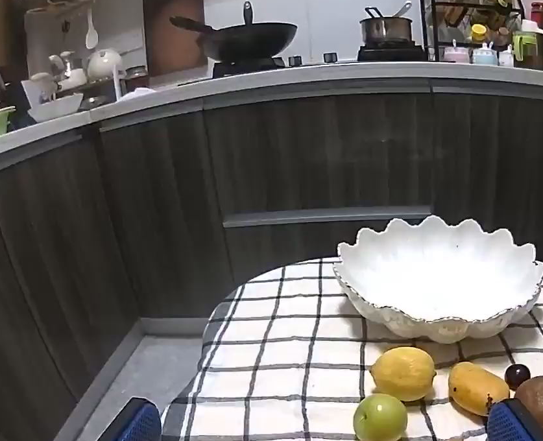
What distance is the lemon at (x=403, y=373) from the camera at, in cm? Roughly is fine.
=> Estimated at 33 centimeters.
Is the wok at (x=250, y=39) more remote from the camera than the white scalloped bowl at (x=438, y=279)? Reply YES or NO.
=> YES
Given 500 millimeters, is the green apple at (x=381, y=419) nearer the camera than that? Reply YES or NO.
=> YES
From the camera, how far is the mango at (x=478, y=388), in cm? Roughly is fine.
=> Approximately 31 centimeters.
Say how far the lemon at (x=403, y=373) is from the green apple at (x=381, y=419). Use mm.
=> Approximately 60 millimeters.
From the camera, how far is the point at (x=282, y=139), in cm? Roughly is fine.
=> 104 centimeters from the camera.
